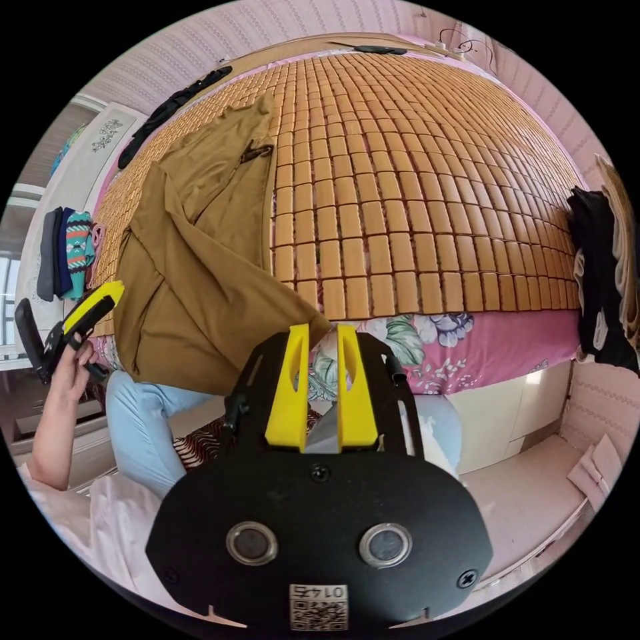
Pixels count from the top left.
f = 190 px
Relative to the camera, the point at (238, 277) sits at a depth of 0.191 meters.
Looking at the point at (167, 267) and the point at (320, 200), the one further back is the point at (167, 267).
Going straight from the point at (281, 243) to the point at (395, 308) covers 0.143 meters.
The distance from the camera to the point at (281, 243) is 0.197 meters.
